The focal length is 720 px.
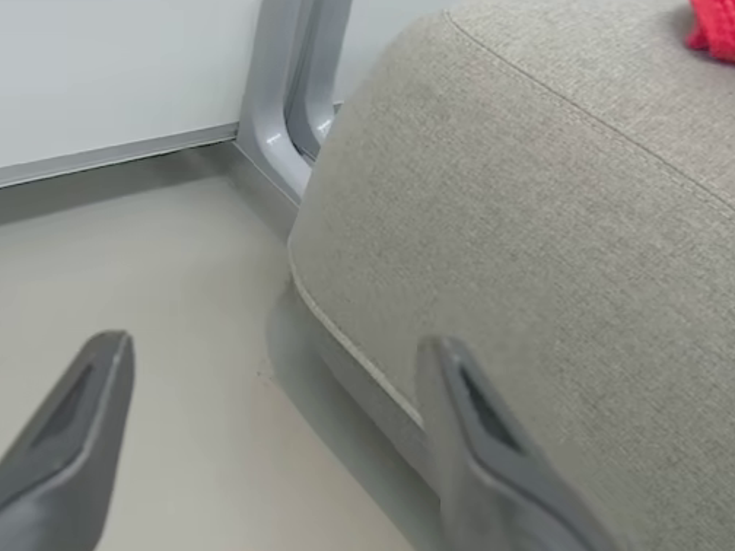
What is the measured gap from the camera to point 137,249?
0.662m

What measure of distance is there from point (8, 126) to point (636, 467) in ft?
1.677

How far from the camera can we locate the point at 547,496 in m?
0.079

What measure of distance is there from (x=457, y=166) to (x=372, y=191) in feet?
0.202

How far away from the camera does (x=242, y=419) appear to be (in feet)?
1.852

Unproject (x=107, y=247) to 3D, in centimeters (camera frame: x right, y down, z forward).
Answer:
(-24.5, -2.8, 65.2)

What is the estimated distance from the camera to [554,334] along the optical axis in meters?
0.379

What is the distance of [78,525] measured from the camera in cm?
7.2

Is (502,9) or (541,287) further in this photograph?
(502,9)

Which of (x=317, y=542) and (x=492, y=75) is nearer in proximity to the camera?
(x=492, y=75)

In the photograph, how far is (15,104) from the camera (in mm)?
545

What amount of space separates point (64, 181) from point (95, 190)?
0.033 metres

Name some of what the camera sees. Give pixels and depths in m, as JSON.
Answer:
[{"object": "grey post", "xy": [314, 37], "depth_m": 0.723}]

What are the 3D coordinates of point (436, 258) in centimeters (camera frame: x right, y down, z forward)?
(3.9, -0.9, 42.0)

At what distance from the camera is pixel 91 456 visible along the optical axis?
0.245 feet

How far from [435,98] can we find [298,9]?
0.315 metres

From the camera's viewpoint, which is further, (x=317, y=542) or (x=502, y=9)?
(x=317, y=542)

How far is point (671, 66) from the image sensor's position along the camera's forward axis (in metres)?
0.396
